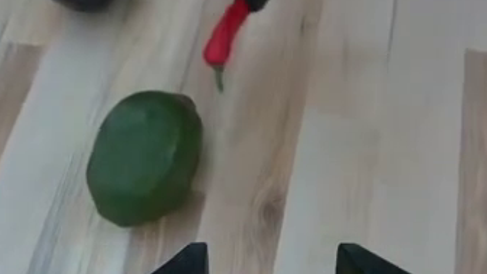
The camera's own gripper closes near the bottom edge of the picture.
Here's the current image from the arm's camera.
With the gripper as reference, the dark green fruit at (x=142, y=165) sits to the left.
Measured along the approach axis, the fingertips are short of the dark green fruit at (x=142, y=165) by 4.8 inches.
